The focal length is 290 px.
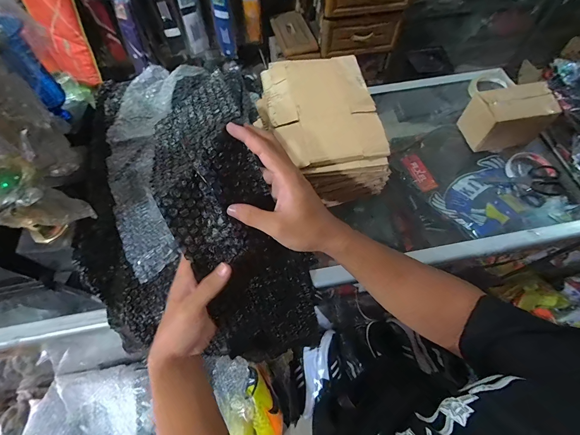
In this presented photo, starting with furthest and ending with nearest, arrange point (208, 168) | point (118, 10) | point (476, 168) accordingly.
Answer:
point (118, 10), point (476, 168), point (208, 168)

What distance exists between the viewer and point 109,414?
0.850 m

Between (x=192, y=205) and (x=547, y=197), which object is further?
(x=547, y=197)

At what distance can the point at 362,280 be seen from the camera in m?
0.384

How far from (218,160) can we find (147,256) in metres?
0.227

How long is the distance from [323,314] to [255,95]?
2.881ft

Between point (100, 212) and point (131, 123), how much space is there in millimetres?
182

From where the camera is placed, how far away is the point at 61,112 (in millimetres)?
514

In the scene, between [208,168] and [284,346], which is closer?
[208,168]

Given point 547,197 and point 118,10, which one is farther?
point 118,10

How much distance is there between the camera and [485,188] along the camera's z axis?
628mm

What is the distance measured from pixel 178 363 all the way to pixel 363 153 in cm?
35.4

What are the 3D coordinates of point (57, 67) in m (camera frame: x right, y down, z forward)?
(-1.310, -0.844, 1.653)

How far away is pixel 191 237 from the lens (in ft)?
1.093

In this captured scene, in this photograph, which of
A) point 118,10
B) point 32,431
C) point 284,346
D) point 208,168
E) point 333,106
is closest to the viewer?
point 208,168

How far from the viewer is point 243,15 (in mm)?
1662

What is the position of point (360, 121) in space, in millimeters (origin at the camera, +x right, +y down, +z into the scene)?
(103, -142, 433)

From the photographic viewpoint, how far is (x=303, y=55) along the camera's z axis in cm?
158.3

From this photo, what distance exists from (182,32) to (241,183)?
5.854 feet

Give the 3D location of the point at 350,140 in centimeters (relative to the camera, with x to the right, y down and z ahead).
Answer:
(8.7, -11.0, 42.1)

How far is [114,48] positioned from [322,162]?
6.169ft

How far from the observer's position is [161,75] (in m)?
0.602

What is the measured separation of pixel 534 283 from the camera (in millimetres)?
1136
